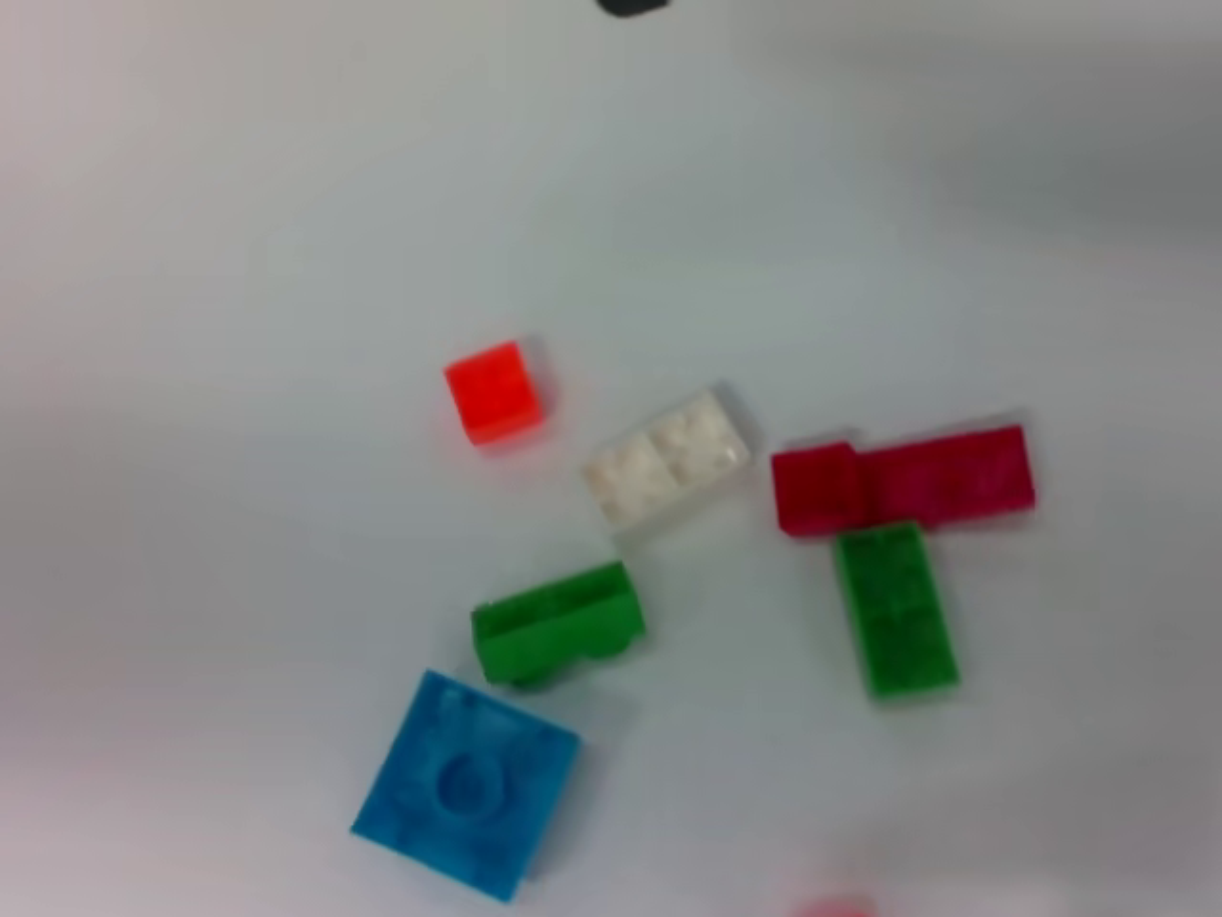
Looking at the picture, what's the actual width of the red block near (489, 383)? (in centimetres) -> 1.6
Give an estimate of the overall length of the green block near (888, 587). (in centimetres) -> 3.2
Measure the width of the green block near (888, 587) from the image. (in centimetres) -> 1.7
